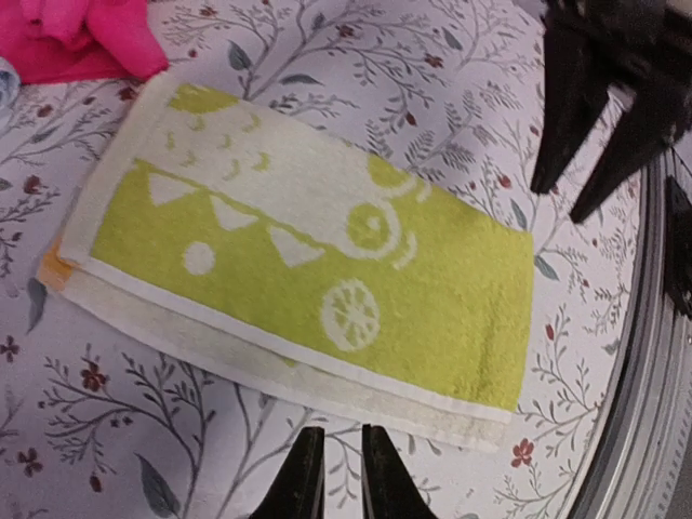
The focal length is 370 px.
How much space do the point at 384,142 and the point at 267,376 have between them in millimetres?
152

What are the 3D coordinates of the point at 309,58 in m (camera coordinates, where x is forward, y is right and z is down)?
(0.228, -0.022, -0.134)

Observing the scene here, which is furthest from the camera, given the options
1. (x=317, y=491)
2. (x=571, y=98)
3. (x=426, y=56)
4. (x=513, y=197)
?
(x=426, y=56)

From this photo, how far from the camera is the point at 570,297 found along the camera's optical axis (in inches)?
8.88

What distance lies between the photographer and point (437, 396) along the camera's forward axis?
0.543 ft

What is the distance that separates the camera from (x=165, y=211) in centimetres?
15.2

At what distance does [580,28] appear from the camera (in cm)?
10.9

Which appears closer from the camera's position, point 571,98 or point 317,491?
point 317,491

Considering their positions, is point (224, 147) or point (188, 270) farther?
point (224, 147)

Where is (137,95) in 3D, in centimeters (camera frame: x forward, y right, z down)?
(18.4, -12.3, -9.5)

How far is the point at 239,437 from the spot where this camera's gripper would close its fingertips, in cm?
7.4

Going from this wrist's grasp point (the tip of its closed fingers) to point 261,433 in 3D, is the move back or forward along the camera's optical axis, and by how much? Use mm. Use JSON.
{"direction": "forward", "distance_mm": 54}

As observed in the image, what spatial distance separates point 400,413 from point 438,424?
0.023 metres

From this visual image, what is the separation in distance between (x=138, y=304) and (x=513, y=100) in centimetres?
31.8

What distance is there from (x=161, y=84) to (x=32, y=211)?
0.098m

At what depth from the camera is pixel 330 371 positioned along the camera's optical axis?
156mm

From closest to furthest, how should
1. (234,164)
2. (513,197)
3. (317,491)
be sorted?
(317,491) → (234,164) → (513,197)

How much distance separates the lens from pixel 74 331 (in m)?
0.136

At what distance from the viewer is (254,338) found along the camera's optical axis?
15.1 centimetres

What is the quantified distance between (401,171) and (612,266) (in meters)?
0.209

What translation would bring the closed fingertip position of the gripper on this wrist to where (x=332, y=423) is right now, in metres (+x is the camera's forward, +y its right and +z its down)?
(0.065, -0.005, 0.026)

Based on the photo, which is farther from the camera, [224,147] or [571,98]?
[224,147]

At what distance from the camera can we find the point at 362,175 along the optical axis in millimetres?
192

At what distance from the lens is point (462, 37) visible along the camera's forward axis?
0.296 meters

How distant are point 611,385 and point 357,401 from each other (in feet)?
0.671

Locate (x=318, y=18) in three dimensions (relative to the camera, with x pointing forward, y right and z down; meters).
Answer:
(0.247, -0.019, -0.183)

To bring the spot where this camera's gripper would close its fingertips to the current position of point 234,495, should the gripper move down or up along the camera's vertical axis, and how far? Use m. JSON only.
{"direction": "down", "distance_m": 0.055}
